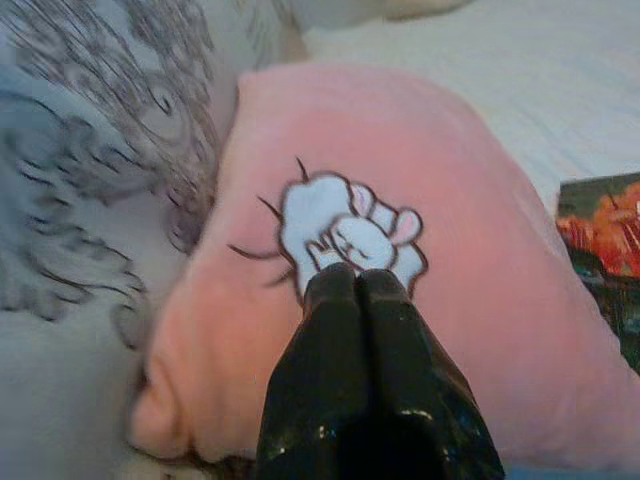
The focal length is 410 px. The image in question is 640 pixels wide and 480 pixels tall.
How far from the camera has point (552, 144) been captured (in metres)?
0.446

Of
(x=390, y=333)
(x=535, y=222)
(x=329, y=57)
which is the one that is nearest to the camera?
(x=390, y=333)

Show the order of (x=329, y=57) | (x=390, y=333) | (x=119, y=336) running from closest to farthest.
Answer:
1. (x=390, y=333)
2. (x=119, y=336)
3. (x=329, y=57)

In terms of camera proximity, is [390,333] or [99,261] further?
[99,261]

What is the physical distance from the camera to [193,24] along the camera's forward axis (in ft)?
1.100

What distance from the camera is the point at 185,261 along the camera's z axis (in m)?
0.201

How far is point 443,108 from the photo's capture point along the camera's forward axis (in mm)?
300

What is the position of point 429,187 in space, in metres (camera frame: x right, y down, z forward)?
(0.056, -0.029, 0.221)

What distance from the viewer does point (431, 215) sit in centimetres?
20.6

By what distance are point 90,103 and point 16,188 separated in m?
0.061

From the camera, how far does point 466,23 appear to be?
2.785ft

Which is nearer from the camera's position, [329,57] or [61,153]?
[61,153]

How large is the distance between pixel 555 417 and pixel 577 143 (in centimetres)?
35.4

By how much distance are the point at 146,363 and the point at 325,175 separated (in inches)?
4.76

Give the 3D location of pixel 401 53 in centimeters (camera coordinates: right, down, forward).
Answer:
(15.0, -37.5, 81.1)

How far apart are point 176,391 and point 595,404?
184 millimetres

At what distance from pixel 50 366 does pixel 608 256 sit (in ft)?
1.143

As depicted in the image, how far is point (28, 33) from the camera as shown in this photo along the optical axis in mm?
162

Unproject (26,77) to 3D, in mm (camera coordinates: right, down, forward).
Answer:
(-112, -61, 150)

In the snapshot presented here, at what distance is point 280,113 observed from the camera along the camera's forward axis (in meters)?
0.263

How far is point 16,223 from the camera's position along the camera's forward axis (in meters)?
0.130

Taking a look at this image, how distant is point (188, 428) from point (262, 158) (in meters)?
0.137

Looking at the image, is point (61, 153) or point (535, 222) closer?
point (61, 153)
